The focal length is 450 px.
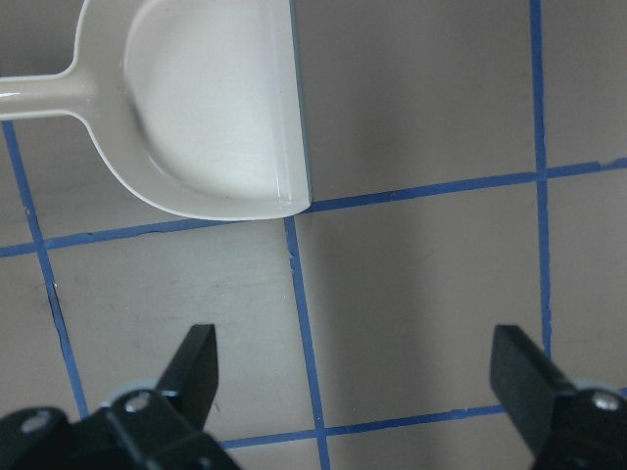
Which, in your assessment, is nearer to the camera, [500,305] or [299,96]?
[299,96]

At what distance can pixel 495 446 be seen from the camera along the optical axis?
1.481 ft

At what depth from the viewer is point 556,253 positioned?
1.419 feet

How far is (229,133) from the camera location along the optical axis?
0.41 m

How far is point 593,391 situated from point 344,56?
1.190 feet

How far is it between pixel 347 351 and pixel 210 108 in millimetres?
261

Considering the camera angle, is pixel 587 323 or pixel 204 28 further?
pixel 587 323

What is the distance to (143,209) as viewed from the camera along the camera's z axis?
41.8cm

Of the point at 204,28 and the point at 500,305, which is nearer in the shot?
the point at 204,28

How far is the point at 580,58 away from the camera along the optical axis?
1.356 feet

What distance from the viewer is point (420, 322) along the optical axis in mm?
436

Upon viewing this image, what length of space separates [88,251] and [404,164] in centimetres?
30.3

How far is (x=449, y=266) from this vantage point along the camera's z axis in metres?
0.43

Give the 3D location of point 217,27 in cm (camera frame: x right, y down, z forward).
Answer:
(-8.9, -18.4, 40.3)

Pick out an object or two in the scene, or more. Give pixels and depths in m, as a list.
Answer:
- dustpan (216, 107): 0.410 m

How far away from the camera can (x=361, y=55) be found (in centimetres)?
40.6

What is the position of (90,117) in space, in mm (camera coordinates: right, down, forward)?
(-202, -103, 402)

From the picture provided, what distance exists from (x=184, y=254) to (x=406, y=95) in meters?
0.25
